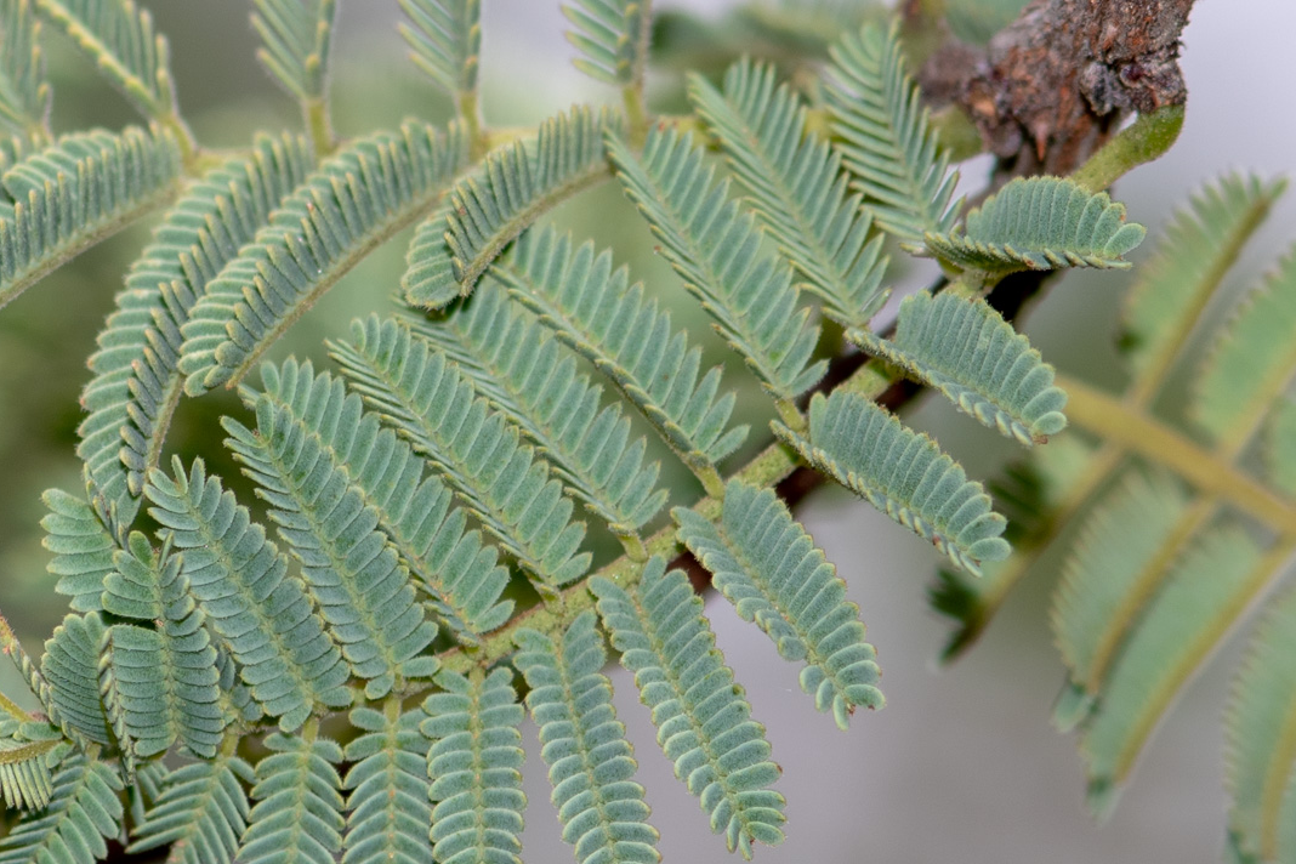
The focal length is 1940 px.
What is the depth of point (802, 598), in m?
0.118
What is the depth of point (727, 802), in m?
0.116
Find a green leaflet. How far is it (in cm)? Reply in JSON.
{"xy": [165, 308], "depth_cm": 12.0}
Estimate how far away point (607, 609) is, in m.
0.120
